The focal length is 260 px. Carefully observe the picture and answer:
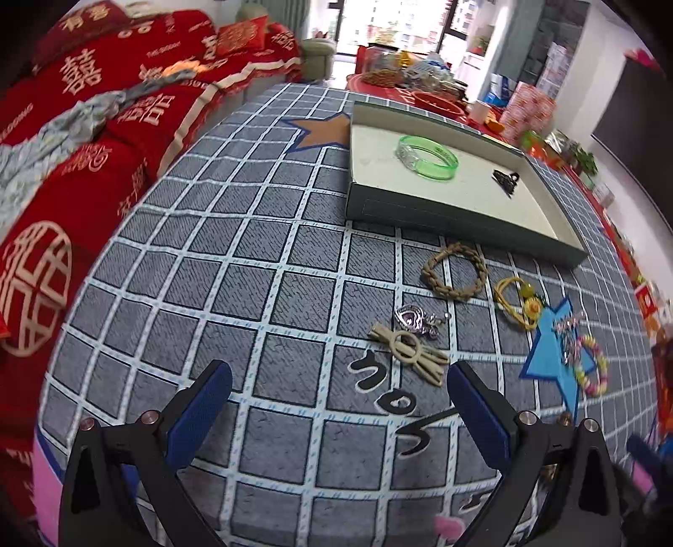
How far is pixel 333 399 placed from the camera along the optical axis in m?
0.128

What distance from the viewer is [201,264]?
0.162 metres

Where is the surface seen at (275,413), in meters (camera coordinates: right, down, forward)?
(-0.033, 0.064, 0.120)

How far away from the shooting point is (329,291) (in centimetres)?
16.3

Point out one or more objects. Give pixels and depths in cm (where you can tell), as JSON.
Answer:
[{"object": "grey-green tray", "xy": [441, 212], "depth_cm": 18.1}, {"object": "yellow cord charm", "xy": [519, 300]}, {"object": "beige clip", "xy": [408, 352], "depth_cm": 14.4}, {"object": "pastel bead bracelet", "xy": [591, 370]}, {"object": "silver heart charm", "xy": [416, 320], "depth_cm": 15.6}, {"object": "braided ring", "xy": [454, 270]}]

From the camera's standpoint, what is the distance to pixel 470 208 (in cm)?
23.1

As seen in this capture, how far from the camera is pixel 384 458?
4.46 inches

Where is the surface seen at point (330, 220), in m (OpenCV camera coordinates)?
(-0.007, -0.052, 0.195)

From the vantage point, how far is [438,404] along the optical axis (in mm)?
132

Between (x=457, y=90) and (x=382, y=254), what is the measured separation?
116.7 cm

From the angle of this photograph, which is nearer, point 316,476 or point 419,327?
point 316,476

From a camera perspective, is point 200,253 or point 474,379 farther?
point 200,253

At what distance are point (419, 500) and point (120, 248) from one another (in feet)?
0.891

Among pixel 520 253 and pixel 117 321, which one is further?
pixel 520 253

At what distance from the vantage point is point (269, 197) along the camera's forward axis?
0.202 metres

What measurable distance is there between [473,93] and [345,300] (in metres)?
3.898

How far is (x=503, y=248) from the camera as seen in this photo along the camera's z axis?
0.208 meters

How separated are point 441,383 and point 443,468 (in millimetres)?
52
